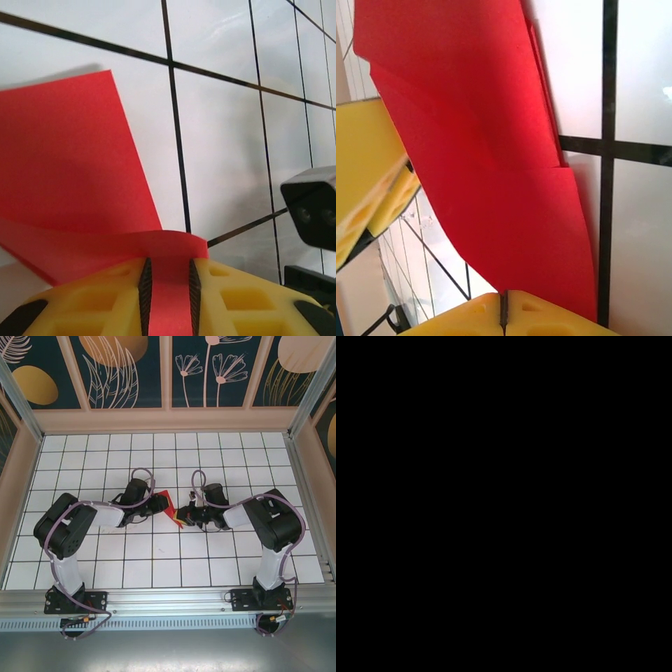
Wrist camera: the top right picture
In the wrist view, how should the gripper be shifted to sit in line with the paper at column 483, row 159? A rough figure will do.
left 1 cm, up 4 cm

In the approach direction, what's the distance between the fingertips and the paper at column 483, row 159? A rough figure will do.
3 cm

